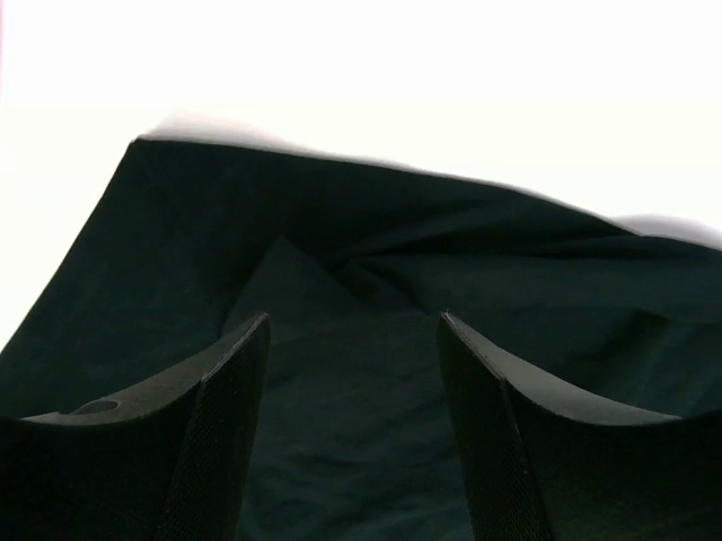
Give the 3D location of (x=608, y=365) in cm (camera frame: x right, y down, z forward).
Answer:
(14.7, 5.5, 26.2)

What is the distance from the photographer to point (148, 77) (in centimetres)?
19.4

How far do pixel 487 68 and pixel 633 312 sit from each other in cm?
16.2

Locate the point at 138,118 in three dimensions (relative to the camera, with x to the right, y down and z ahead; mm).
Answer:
(-101, -70, 199)

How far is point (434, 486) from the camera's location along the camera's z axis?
28.8 cm

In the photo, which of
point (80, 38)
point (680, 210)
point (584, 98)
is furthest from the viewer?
point (680, 210)

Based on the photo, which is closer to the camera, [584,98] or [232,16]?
[232,16]

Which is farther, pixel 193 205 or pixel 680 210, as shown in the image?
pixel 680 210

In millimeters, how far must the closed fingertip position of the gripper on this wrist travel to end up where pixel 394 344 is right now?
96

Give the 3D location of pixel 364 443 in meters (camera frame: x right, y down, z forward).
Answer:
(0.002, 0.105, 0.271)

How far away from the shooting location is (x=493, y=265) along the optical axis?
22.9cm

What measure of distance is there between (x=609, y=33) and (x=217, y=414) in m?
0.238

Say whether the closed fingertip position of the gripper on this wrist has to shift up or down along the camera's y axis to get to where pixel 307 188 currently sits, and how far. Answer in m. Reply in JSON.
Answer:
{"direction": "up", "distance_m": 0.059}

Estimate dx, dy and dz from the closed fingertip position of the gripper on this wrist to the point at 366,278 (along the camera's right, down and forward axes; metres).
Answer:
(0.005, -0.015, 0.076)

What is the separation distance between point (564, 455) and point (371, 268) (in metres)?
0.172

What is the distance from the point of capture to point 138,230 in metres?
0.211

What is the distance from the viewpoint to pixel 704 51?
0.713 ft

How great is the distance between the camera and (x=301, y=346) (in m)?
0.235

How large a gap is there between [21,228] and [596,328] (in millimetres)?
305

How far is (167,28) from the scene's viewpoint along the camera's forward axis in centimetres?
18.8

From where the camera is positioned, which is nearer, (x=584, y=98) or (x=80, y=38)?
(x=80, y=38)

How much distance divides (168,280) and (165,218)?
31 mm

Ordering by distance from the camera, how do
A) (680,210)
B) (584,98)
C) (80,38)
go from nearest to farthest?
(80,38) < (584,98) < (680,210)

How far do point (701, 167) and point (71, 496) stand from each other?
0.984 feet

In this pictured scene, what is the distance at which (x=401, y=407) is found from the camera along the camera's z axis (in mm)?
262

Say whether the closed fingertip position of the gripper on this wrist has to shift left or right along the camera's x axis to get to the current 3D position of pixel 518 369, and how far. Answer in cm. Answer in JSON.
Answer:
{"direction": "right", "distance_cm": 3.8}

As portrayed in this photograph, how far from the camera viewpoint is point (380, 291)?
22.7 centimetres
